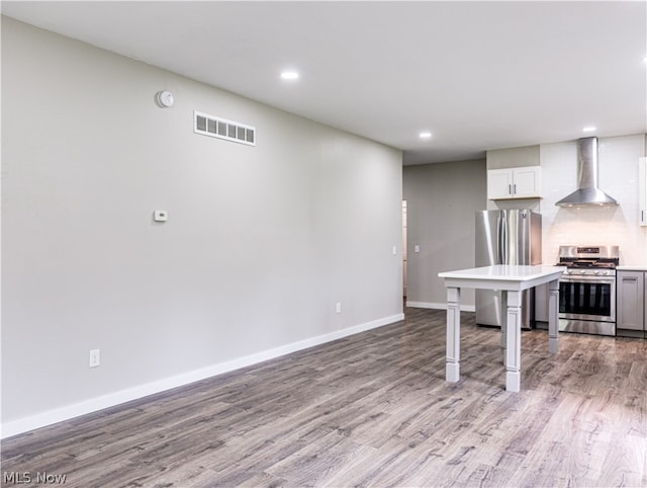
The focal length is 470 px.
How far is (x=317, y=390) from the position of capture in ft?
12.4

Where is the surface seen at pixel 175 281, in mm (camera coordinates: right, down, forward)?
(-1217, 311, 3848)

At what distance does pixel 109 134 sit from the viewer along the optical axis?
134 inches

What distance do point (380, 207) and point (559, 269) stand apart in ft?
8.41

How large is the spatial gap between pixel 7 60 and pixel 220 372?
2.84m

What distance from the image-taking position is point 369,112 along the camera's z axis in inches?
199

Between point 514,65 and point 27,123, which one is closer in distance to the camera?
point 27,123

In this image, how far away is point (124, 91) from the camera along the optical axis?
3.51 meters

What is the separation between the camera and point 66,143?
3154mm

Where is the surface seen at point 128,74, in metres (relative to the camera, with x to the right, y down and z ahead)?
(-1.47, -1.28, 3.55)

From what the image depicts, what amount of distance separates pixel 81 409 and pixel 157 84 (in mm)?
2488

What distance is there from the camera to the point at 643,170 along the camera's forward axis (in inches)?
231

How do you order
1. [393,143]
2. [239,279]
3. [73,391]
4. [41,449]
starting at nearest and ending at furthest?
[41,449]
[73,391]
[239,279]
[393,143]

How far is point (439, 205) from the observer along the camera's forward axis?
27.0 ft

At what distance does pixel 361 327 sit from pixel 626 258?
11.8 feet

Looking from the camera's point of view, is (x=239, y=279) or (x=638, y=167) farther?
(x=638, y=167)

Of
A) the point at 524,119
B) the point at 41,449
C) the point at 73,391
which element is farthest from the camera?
the point at 524,119

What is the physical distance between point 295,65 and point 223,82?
29.8 inches

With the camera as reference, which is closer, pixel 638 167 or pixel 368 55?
pixel 368 55

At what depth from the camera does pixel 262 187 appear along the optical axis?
471cm

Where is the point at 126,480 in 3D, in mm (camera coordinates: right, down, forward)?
(-981, 1177, 2336)

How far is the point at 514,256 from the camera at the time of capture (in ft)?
20.6

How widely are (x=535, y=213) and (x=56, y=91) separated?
5.73 m
